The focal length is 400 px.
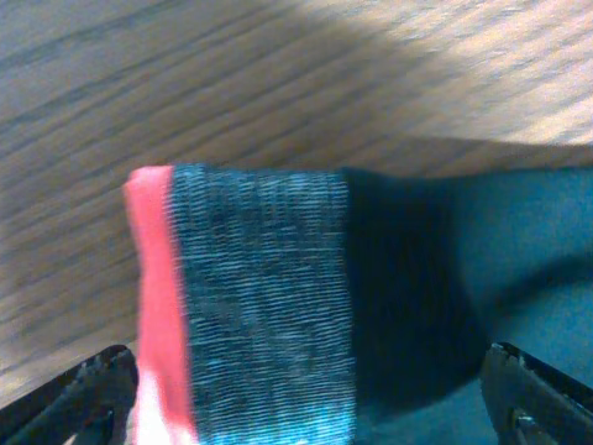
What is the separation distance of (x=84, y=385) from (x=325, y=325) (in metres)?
0.049

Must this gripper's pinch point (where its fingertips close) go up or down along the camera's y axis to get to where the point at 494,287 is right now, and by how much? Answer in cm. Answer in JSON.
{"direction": "up", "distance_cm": 1.8}

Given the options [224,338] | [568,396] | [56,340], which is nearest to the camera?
[568,396]

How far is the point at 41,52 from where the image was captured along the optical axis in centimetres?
10.1

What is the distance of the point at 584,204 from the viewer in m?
0.100

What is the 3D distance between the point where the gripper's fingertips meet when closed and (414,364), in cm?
2.6

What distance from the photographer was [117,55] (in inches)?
3.98

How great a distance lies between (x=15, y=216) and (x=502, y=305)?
127 millimetres

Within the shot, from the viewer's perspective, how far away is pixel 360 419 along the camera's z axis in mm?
97

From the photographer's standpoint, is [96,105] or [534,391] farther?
[96,105]

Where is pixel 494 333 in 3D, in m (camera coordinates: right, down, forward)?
(0.050, 0.028, 0.098)

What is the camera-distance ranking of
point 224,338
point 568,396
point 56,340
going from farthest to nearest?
point 56,340 > point 224,338 > point 568,396

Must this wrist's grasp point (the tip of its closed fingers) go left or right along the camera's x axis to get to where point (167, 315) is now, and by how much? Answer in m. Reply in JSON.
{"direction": "left", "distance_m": 0.032}

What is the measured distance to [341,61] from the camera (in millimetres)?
100

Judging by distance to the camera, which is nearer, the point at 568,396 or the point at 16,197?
the point at 568,396

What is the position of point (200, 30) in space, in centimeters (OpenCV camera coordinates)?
(-2.4, -4.8, 10.0)

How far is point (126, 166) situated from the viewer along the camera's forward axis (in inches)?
4.11

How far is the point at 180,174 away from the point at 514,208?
81 mm

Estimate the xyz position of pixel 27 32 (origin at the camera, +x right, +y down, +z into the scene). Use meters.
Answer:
(-0.066, -0.047, 0.101)

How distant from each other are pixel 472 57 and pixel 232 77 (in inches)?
2.40

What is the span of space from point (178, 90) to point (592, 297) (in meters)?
0.117

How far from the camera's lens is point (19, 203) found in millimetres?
106

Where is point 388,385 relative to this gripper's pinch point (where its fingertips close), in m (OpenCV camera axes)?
(0.020, 0.005, 0.001)

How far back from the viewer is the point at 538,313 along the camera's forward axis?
98 mm

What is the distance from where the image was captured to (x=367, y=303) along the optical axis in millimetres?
94

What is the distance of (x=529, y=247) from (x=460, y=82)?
4.5 centimetres

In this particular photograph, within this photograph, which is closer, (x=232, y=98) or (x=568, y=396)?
(x=568, y=396)
